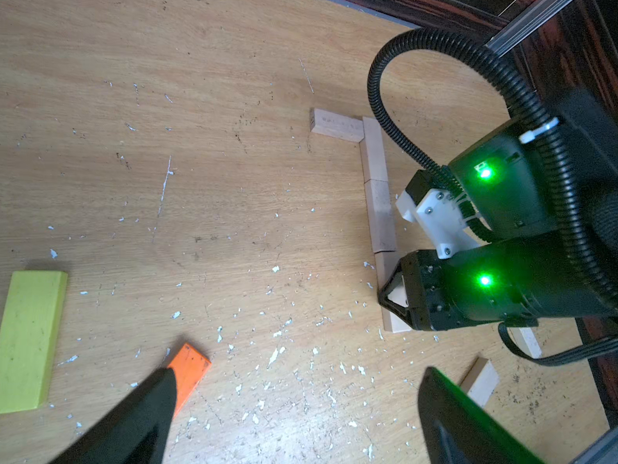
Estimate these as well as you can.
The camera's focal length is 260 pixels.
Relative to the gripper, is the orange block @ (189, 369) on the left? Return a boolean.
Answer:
true
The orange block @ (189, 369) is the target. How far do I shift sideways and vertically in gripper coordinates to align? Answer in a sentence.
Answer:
You'd move 85 mm to the left and 108 mm down.
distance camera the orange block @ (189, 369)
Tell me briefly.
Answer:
220 mm, roughly.
